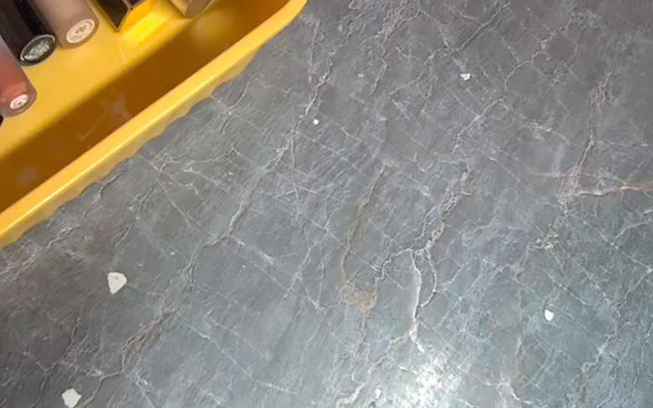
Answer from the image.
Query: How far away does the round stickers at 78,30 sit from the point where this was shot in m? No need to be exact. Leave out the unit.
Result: 0.24
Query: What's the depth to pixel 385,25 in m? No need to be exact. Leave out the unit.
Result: 0.33
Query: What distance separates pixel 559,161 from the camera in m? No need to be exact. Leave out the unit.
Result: 0.35
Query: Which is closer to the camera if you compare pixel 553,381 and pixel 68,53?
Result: pixel 68,53
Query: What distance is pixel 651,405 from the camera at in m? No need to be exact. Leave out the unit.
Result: 0.32
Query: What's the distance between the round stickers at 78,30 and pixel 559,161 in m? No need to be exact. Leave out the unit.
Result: 0.27
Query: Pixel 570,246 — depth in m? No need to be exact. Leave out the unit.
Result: 0.33
